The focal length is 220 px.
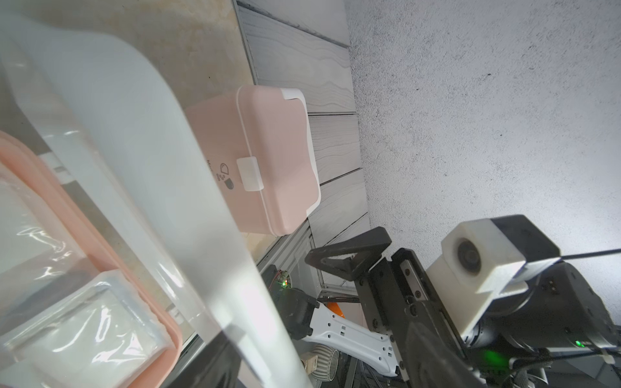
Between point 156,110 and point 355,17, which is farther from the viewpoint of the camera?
point 355,17

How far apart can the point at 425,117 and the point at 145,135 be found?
54.1cm

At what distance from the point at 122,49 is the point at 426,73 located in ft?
1.72

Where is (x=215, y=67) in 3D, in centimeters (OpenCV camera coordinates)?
(-18.4, -23.0, 38.9)

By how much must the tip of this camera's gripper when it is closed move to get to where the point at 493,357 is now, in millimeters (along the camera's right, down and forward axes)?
(173, 90, 118)

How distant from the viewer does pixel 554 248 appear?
0.11 metres

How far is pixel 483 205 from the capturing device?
0.52m

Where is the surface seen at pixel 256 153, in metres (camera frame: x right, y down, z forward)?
(-0.081, -0.063, 0.288)

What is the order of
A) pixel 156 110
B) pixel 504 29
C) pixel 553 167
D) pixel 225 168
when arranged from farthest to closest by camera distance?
1. pixel 553 167
2. pixel 504 29
3. pixel 225 168
4. pixel 156 110

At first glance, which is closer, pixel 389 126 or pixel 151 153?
pixel 151 153

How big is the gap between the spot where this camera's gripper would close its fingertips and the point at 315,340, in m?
0.34

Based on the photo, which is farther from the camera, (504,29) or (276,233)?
(504,29)

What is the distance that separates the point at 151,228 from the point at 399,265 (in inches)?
7.71

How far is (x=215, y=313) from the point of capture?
8.0 centimetres

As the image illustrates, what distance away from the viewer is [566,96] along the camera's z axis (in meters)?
0.39

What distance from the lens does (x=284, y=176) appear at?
1.071ft

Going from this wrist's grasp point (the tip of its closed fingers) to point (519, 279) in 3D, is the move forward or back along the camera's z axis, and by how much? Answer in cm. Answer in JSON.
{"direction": "forward", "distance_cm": 2.7}

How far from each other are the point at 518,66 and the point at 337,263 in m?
0.49

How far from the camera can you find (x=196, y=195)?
0.07 meters

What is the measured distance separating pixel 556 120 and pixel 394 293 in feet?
1.60

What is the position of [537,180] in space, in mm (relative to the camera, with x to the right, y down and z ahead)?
(460, -49, 453)

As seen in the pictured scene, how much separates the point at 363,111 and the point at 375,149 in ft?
0.31

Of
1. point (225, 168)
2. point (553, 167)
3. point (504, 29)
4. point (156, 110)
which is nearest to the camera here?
point (156, 110)

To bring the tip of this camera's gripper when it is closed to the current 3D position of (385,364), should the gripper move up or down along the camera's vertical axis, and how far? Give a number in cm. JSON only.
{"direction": "down", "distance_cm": 21.6}

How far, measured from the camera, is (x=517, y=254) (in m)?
0.11

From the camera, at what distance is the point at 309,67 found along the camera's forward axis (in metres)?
0.48

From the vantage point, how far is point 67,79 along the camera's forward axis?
0.172ft
